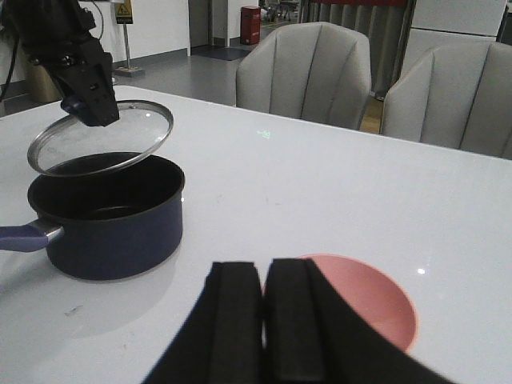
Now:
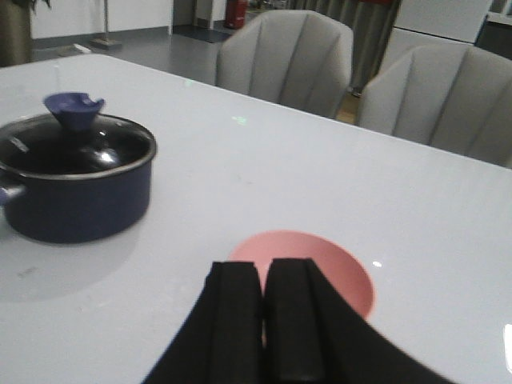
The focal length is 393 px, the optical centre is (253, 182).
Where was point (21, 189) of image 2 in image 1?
[59, 230]
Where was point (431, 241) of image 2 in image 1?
[471, 251]
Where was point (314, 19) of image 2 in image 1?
[329, 30]
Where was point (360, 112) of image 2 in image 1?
[384, 119]
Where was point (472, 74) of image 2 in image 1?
[498, 71]
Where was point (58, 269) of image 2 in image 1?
[101, 306]
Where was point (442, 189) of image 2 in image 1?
[478, 194]
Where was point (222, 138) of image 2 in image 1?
[248, 159]
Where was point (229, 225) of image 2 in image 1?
[261, 249]
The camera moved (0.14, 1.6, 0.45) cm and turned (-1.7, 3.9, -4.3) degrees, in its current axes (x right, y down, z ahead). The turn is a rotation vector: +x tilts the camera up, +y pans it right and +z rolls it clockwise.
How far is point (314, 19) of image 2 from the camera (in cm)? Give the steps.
Same point in image 1: (329, 30)
Lens distortion: small
With the camera's turn undone = (329, 30) rotated by (1.7, -3.9, 4.3) degrees = (314, 23)
Shift in y = 23 - 19 = 4 px, too small to triangulate
Depth by eye ~ 135.5 cm
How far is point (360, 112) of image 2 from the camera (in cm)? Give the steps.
Same point in image 1: (384, 119)
Lens distortion: small
With the camera's turn undone = (384, 119) rotated by (1.7, -3.9, 4.3) degrees = (360, 117)
Shift in y = 117 - 112 = 5 px, too small to triangulate
Depth by eye ~ 121.1 cm
